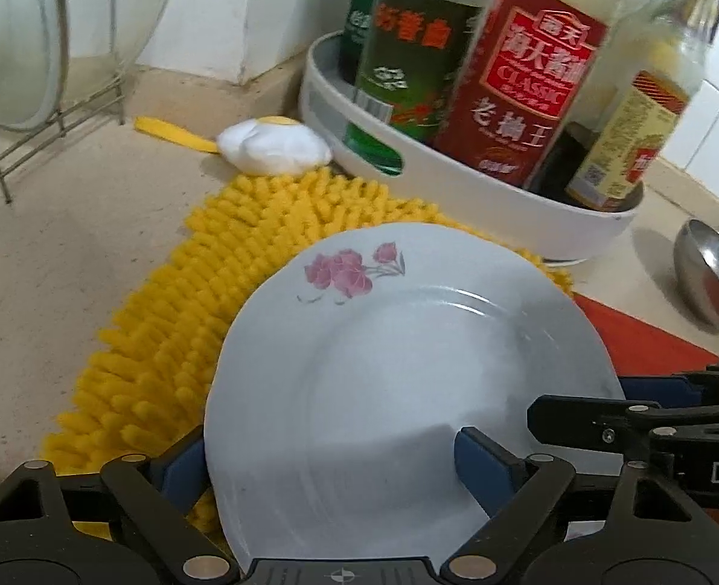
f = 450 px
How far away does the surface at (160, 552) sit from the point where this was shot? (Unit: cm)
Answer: 5.8cm
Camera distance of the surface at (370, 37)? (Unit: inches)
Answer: 9.4in
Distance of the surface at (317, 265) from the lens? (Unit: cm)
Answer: 16.5cm
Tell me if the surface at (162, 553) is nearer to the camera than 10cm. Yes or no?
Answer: yes
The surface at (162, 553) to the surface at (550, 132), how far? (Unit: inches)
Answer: 9.9in
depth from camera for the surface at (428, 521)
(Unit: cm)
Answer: 13.3cm
